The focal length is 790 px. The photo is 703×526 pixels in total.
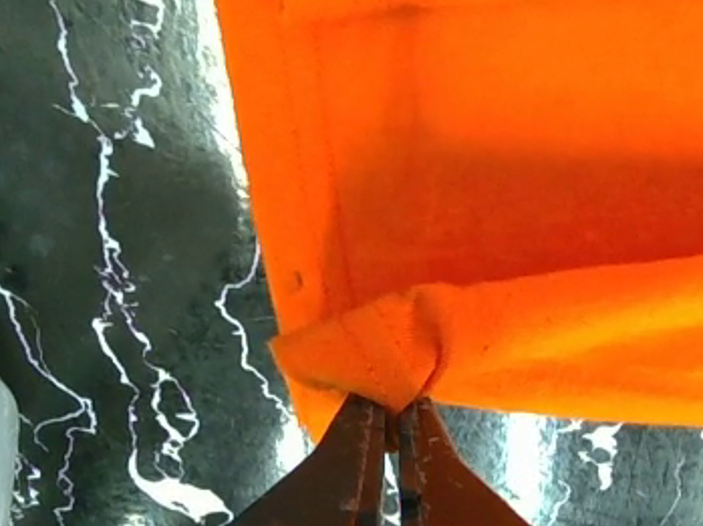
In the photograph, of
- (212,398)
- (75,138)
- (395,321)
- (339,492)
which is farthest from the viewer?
(212,398)

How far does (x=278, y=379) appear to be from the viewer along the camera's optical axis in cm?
21.3

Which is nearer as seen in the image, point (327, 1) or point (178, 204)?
point (327, 1)

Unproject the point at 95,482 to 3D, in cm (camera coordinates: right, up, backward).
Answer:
(-7.7, -6.7, -23.9)

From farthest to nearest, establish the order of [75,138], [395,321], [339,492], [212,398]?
[212,398] > [75,138] > [395,321] > [339,492]

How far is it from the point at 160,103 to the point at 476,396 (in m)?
0.094

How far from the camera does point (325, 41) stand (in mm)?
167

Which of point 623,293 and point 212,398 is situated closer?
point 623,293

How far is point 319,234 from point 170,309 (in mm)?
45

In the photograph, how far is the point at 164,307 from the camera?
0.664ft

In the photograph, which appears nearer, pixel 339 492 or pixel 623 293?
pixel 339 492

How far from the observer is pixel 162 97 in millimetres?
172

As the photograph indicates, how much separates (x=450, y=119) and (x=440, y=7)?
2.4cm

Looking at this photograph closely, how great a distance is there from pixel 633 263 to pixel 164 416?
0.438 ft

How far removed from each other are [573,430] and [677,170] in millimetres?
82

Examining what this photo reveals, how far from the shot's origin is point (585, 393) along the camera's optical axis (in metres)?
0.182

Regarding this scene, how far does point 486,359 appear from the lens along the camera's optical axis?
0.167 metres

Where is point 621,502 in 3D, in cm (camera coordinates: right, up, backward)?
(8.4, -7.4, -23.4)

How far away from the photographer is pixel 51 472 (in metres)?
0.237

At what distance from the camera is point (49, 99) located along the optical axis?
0.174 m

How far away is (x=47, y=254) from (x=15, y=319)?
24 mm

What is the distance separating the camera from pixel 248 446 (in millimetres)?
228

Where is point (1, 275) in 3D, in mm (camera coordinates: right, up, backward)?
(-86, -3, -199)
